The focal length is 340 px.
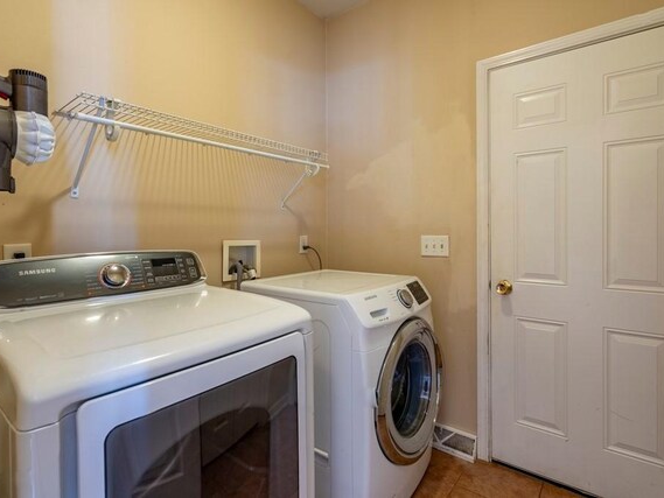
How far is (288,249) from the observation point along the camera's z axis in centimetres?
213

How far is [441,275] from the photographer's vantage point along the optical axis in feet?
6.29

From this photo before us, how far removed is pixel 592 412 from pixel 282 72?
7.84ft

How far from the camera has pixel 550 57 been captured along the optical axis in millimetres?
1564

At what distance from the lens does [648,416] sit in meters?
1.40

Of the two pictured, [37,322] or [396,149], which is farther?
[396,149]

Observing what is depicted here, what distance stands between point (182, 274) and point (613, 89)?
1.93 meters

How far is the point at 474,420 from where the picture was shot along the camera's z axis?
1.82 m

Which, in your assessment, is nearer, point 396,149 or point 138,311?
point 138,311

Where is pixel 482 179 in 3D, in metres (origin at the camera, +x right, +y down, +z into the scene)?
(0.78, -0.36, 1.74)

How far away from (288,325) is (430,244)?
1.25 m

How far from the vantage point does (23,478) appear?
1.76 ft

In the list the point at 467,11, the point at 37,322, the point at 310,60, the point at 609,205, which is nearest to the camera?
the point at 37,322

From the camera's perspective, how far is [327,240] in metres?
2.41

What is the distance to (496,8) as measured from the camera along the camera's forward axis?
171 centimetres

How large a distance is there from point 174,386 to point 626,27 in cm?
206

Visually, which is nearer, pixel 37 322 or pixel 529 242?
pixel 37 322

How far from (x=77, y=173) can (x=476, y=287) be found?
1830 millimetres

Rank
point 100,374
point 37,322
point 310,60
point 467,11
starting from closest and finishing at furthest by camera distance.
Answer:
1. point 100,374
2. point 37,322
3. point 467,11
4. point 310,60

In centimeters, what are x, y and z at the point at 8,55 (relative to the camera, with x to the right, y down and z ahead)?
(-104, -63, 113)

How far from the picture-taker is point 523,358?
1.67 m

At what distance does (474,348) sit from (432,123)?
1.27 m

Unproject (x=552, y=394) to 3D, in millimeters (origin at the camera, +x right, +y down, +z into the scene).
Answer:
(1052, 695, 1602)
